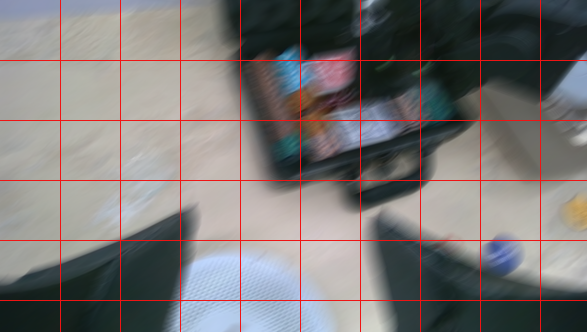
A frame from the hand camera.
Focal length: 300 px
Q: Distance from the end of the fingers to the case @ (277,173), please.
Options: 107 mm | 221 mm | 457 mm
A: 221 mm
